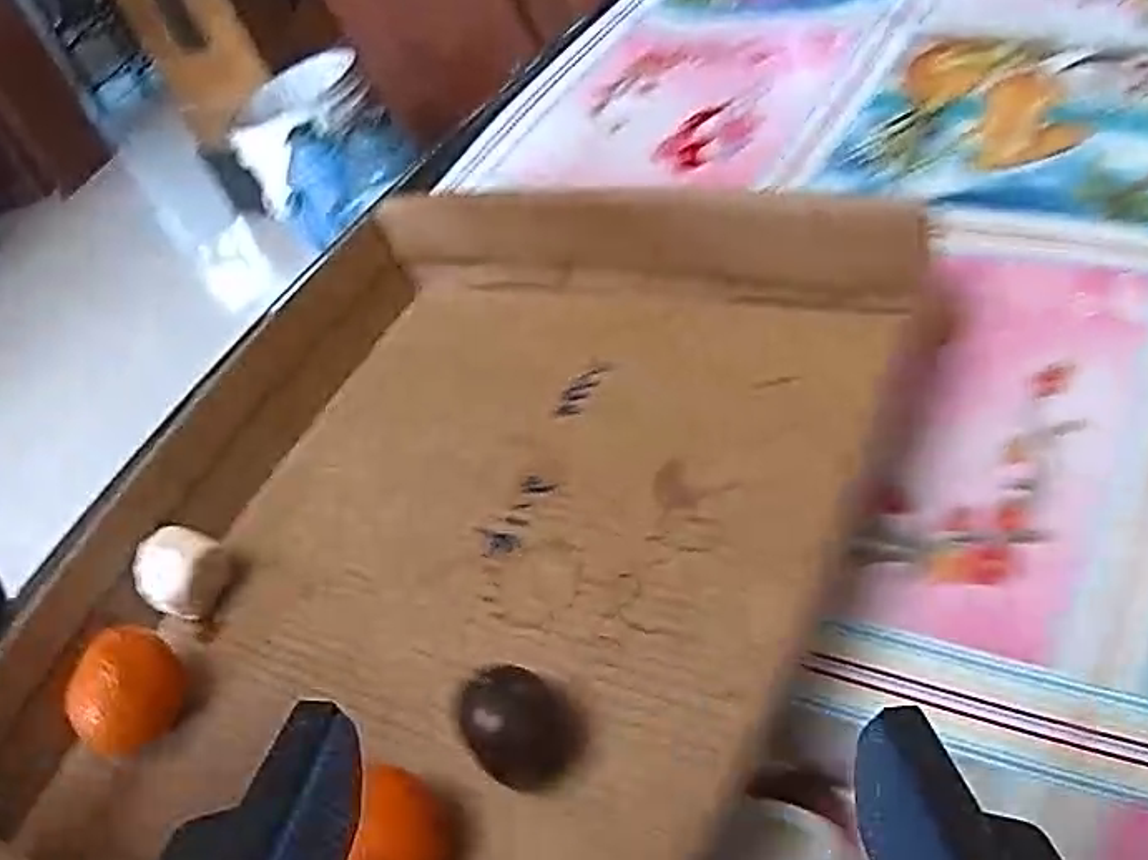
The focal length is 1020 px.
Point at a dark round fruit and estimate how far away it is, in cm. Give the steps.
Pixel: (519, 728)
Opposite edges: (479, 766), (561, 684)
Size in pixels = sqrt((561 - 479)^2 + (766 - 684)^2) = 116 px
Actual size: about 2.4 cm
Distance = focal length * actual size / size in pixels = 1020 * 2.4 / 116 = 21.1 cm
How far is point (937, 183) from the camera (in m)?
0.31
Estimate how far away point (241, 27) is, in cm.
191.2
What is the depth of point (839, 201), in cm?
26.5
